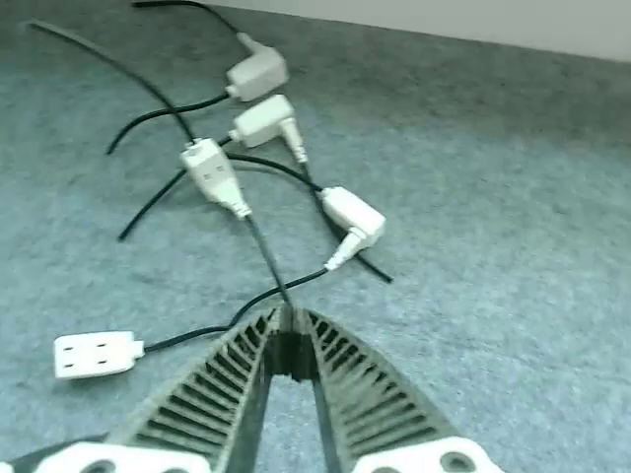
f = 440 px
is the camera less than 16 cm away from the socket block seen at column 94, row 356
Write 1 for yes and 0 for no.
0

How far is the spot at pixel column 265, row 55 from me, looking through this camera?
39.9 cm.

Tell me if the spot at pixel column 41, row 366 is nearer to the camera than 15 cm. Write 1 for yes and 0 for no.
0

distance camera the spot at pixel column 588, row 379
33.0 cm.

